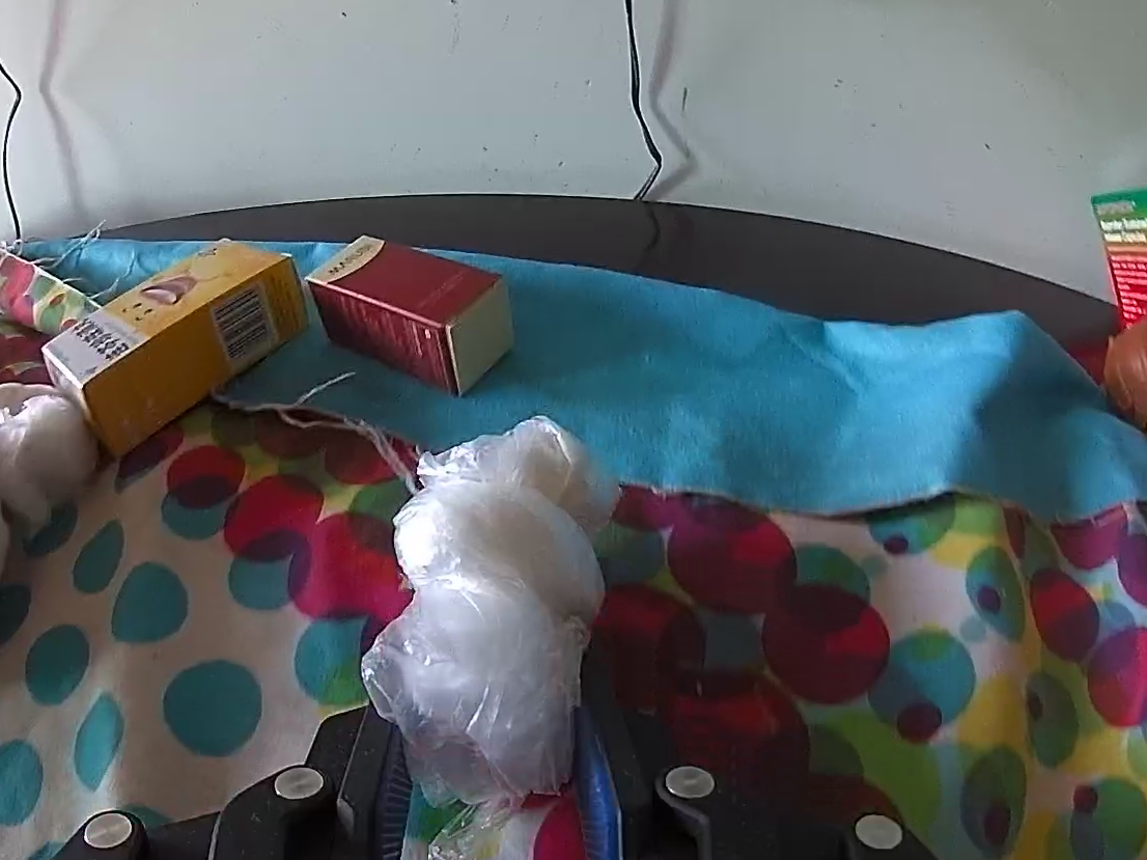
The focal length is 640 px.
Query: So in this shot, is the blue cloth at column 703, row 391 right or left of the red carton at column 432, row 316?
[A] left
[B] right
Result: B
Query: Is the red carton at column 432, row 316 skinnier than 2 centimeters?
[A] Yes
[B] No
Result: B
